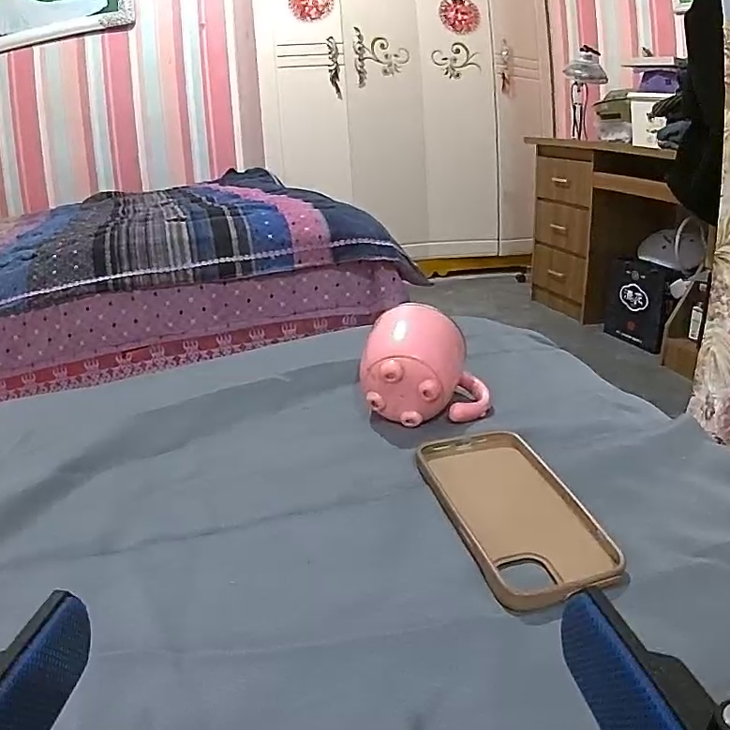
Suppose the empty brown phone case at 520,518 gets bumped rightward in the photo. Does that move it toward the centre?
[1] yes [2] no
2
If the camera swivels sideways, in which direction, left or right, is the empty brown phone case at 520,518 lost before it is ever centred?
[1] right [2] left
2
